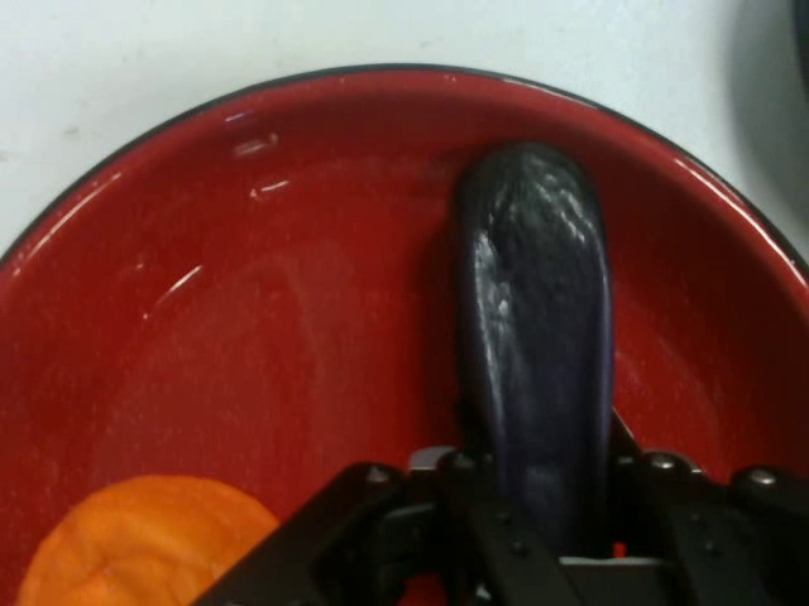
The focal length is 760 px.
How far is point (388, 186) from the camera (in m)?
0.230
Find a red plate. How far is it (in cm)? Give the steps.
Pixel: (229, 306)
Opposite edges: (342, 71), (406, 459)
Span in pixels = √((406 - 342)² + (459 - 71)²) = 393 px
Real span ≈ 10.8 cm
Depth = focal length × real span / span in pixels = 760 × 10.8 / 393 = 20.9 cm
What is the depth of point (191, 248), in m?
0.228
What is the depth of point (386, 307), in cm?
22.6
